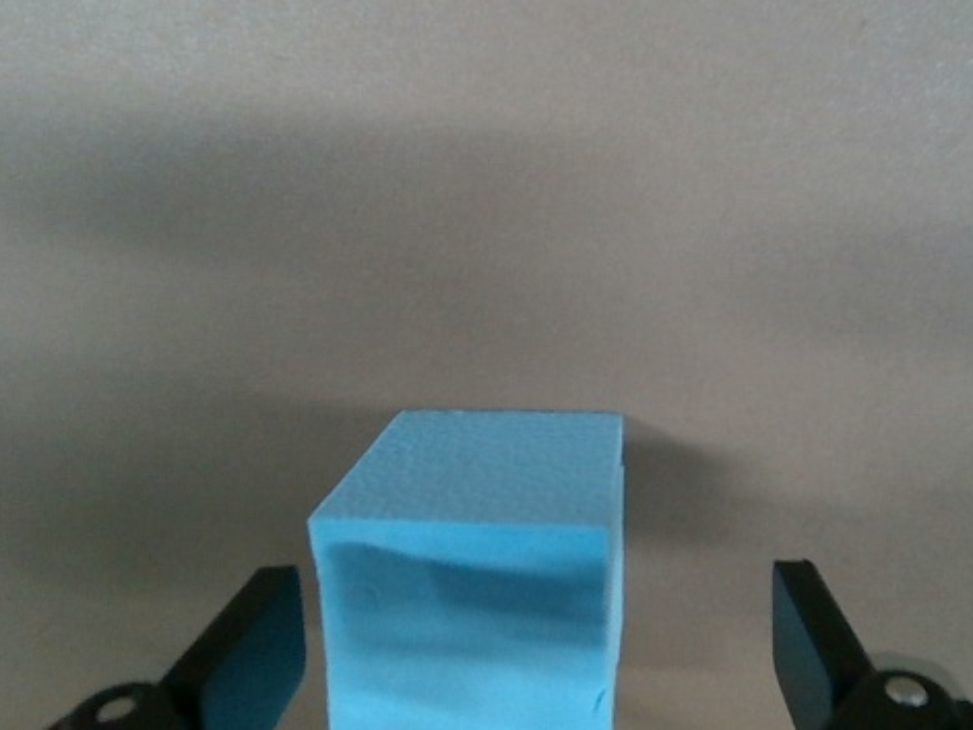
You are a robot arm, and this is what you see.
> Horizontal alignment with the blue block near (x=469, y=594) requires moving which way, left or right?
Left.
